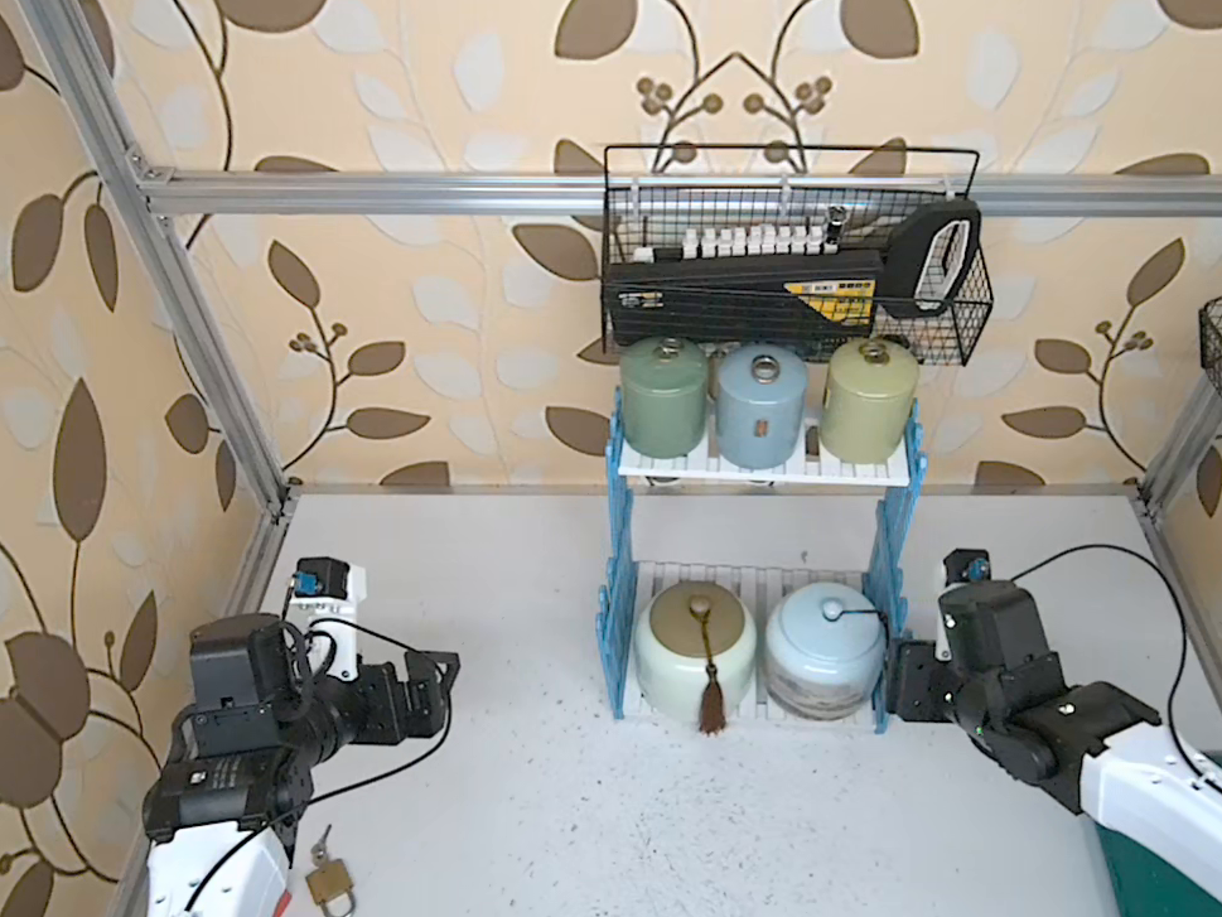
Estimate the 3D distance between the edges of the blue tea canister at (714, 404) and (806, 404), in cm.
8.1
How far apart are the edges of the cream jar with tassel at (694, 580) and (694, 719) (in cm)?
14.3
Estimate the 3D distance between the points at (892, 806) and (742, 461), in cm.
38.9
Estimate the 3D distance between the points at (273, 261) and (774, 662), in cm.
69.5
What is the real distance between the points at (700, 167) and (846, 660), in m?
0.51
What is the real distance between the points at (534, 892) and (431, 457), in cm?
59.9
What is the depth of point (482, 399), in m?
1.15
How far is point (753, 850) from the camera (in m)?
0.92
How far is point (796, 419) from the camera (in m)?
0.84
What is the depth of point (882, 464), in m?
0.87
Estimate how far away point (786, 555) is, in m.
1.17
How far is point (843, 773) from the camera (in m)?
0.97
